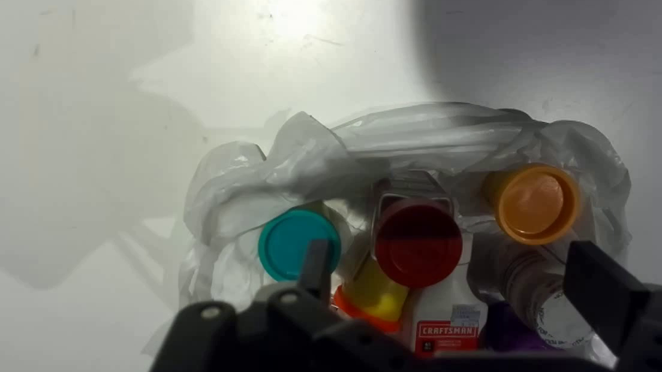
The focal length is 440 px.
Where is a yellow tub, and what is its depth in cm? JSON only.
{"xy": [373, 295], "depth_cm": 29.2}
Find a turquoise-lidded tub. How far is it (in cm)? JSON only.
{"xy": [292, 247], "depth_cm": 26.9}
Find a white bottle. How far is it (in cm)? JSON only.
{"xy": [445, 320], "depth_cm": 30.5}
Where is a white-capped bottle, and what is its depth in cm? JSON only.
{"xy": [550, 308], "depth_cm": 25.7}
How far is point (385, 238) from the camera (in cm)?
24.2
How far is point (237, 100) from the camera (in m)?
0.304
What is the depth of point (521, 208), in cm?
27.2
